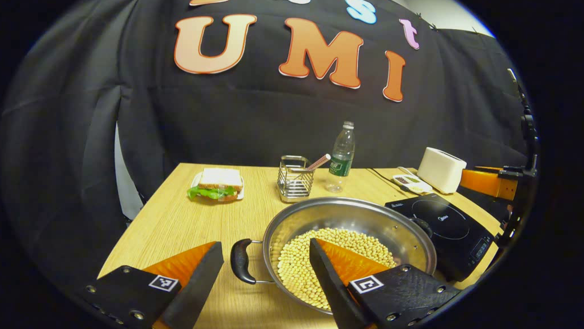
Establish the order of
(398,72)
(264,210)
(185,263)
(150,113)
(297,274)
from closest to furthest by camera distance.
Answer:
1. (185,263)
2. (297,274)
3. (264,210)
4. (150,113)
5. (398,72)

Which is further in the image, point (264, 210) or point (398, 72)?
point (398, 72)

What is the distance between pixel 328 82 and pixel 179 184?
0.679 m

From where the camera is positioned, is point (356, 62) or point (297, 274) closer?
point (297, 274)

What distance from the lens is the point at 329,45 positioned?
1.927 ft

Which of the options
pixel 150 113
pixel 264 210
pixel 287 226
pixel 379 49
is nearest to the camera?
pixel 287 226

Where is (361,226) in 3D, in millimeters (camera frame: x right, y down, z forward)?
(146, 141, 333)

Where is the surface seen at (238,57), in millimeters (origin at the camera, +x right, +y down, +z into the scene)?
(-183, -446, 536)

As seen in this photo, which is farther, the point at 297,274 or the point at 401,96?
the point at 401,96

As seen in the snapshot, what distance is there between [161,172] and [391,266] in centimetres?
87.4

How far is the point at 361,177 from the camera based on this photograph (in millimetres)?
679

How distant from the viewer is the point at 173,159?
654 millimetres

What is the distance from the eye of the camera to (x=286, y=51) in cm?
56.6

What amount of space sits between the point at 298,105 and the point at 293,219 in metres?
0.527

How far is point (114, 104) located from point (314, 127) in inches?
31.14

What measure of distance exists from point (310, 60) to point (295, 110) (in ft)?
0.790

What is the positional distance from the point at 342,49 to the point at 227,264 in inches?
34.57

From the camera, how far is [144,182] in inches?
22.50

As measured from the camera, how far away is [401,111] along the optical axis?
0.804 m

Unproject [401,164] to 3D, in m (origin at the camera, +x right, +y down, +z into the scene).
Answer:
(0.673, 0.008, 0.959)

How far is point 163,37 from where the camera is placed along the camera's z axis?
392mm

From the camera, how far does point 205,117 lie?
1.999 feet

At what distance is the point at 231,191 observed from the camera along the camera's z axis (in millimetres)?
389
